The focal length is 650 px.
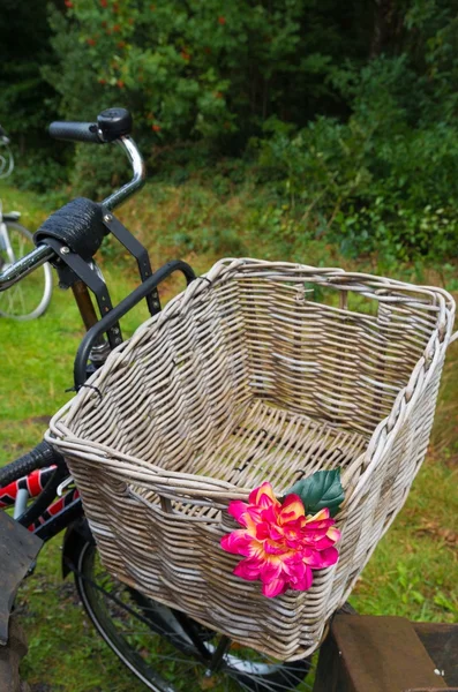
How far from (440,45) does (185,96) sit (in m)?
1.90

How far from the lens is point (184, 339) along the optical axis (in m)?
1.58

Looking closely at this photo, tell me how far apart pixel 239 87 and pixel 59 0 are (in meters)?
3.83

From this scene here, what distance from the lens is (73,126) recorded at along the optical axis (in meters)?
1.61

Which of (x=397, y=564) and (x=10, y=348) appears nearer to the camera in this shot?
(x=397, y=564)

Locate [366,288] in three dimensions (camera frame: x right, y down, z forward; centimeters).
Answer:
(33, -14, 157)

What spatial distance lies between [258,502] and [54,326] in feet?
11.0

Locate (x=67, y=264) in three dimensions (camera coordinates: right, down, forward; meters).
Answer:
(-0.32, -0.16, 1.27)

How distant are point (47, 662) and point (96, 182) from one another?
13.9ft

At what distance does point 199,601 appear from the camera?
1.11m

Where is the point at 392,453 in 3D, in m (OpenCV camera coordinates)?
(0.29, 0.19, 1.15)

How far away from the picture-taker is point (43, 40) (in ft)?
25.6

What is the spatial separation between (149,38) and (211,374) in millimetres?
4244

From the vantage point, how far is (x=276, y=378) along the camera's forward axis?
1.88 m

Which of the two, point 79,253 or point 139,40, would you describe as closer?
point 79,253

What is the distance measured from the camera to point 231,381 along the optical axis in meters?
1.84

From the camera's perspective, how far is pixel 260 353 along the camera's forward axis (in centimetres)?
186

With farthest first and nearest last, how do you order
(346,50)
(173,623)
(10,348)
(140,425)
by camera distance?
1. (346,50)
2. (10,348)
3. (173,623)
4. (140,425)

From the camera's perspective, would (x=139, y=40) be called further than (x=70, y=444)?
Yes

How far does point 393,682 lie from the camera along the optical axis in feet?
4.00

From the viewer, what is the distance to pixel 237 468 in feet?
5.43

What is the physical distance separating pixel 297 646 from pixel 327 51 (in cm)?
570

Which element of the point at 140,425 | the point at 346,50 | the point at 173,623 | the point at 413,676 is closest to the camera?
the point at 413,676
